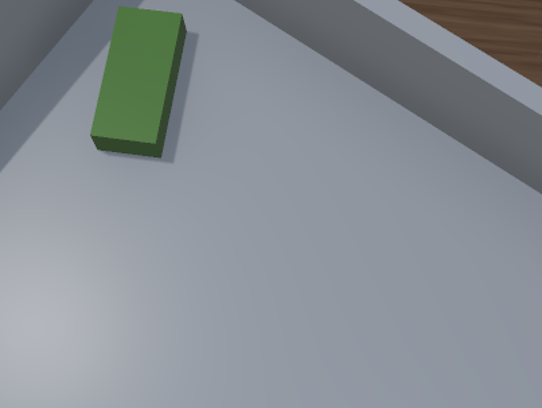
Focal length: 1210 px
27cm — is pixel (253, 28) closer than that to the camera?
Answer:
nope
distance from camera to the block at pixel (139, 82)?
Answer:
About 55.7cm from the camera.
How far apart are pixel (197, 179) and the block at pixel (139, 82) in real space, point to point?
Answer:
roughly 5.2cm
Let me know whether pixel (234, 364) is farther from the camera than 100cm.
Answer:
nope
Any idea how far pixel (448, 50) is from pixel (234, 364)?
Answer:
16.3cm
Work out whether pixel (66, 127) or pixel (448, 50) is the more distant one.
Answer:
That's pixel (66, 127).
